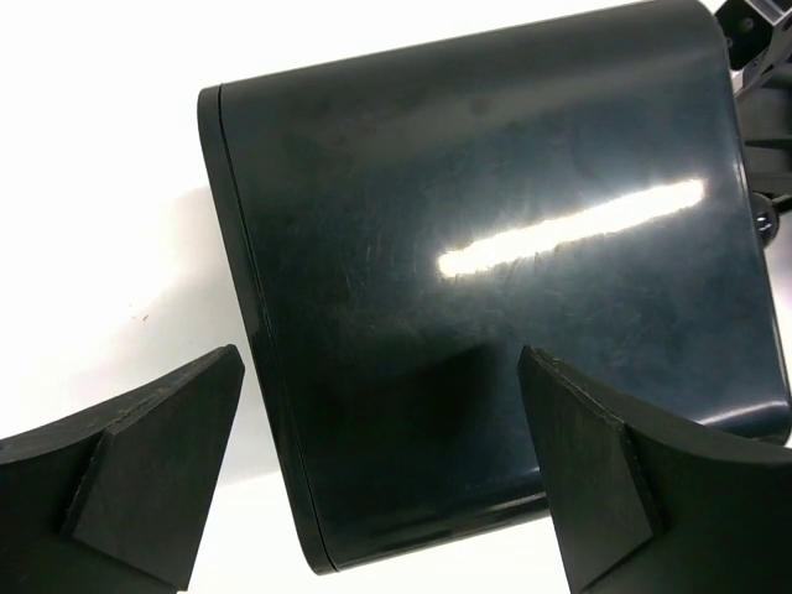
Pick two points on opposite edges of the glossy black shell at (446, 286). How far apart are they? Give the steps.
Physical size ≈ 18.6 cm
Opposite edges: (247, 335), (752, 212)
Size in the image = √((752 − 247)² + (335 − 212)²) = 520 px
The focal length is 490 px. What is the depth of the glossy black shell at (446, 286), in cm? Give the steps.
Depth = focal length × physical size / size in the image = 490 × 18.6 / 520 = 17.5 cm
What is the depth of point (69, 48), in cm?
32.8
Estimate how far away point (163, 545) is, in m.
0.101
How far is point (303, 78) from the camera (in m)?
0.166
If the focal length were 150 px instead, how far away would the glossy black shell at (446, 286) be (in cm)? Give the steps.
Depth = focal length × physical size / size in the image = 150 × 18.6 / 520 = 5.4 cm
